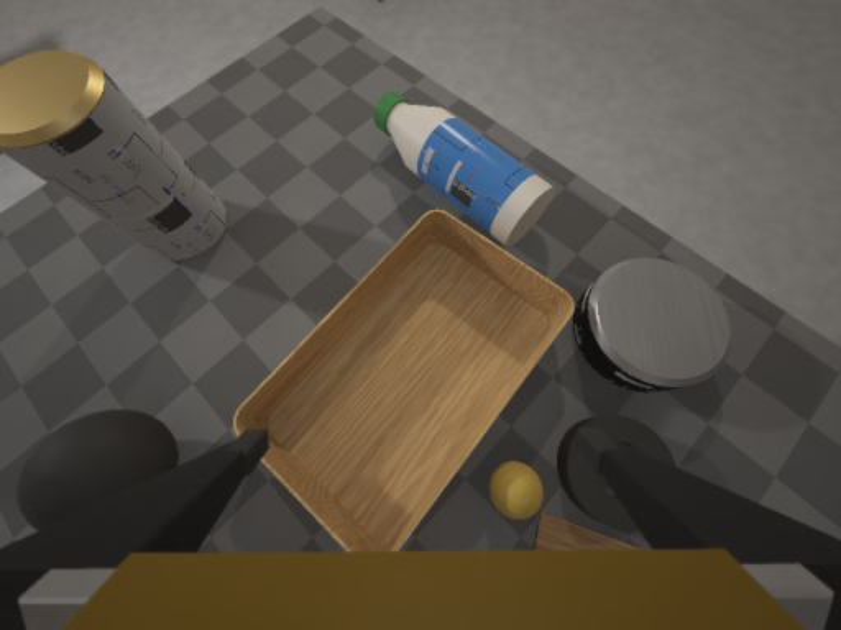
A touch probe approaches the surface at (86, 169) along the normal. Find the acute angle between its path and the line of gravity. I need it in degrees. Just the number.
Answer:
90
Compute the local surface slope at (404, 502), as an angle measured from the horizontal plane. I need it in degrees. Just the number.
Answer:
0
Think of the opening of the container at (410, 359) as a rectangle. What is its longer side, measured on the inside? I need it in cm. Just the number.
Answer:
18
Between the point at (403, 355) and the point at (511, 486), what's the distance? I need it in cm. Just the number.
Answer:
11
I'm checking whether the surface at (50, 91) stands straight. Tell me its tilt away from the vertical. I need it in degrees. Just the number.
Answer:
90
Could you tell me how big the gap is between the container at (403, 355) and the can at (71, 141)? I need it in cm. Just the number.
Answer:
13
